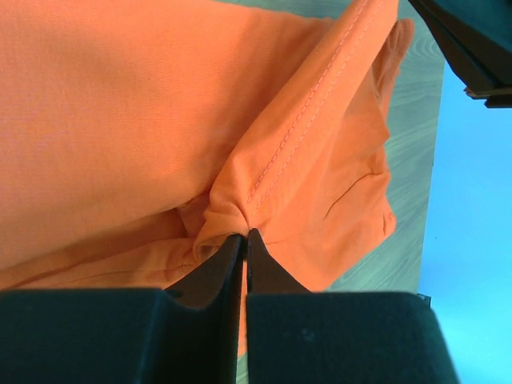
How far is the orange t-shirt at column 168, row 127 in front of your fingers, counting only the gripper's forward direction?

Approx. 3.2 cm.

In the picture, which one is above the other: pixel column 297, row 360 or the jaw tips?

The jaw tips.

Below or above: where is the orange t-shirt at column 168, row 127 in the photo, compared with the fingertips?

Above.

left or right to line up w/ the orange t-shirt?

Left.

